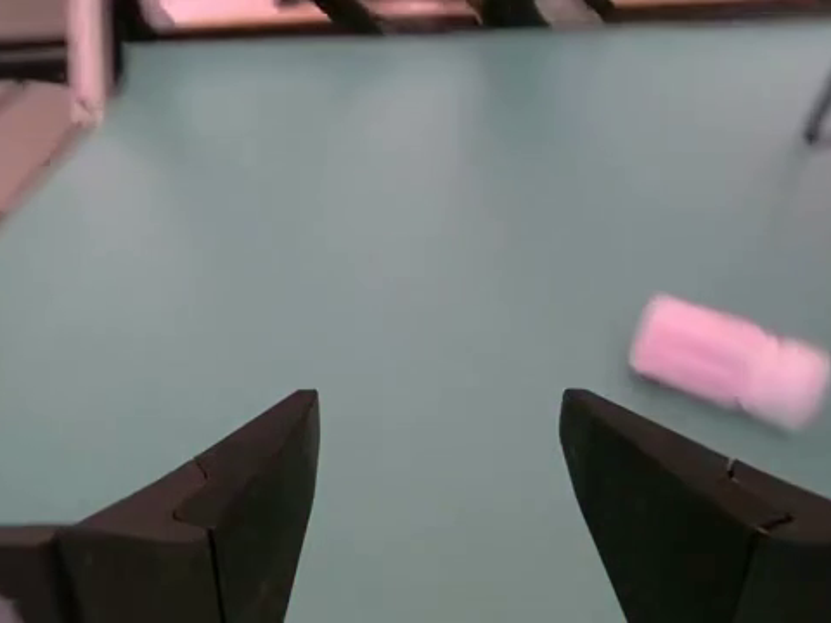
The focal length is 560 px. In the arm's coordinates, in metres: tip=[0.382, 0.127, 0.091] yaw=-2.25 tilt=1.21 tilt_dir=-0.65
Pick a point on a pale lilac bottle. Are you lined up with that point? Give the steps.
Pale lilac bottle: pixel (729, 362)
Where the gripper would land, going straight down: (441, 613)
Error right in the picture: about 0.116 m
Error up in the picture: about 0.077 m
Picture right, in the arm's axes = (cos(yaw), sin(yaw)) = (cos(-2.25), sin(-2.25)) = (-0.628, -0.778)
Picture up, in the arm's axes = (-sin(yaw), cos(yaw)) = (0.778, -0.628)
Move = error right * picture right + error up * picture up = 0.116 * (-0.628, -0.778) + 0.077 * (0.778, -0.628) = (-0.013, -0.139) m
New position = tip + move = (0.382, 0.127) + (-0.013, -0.139) = (0.369, -0.012) m
Length of the move = sqrt((-0.013)^2 + (-0.139)^2) = 0.140 m
Lined up (within 0.02 m)? 0.140 >= 0.02, so no
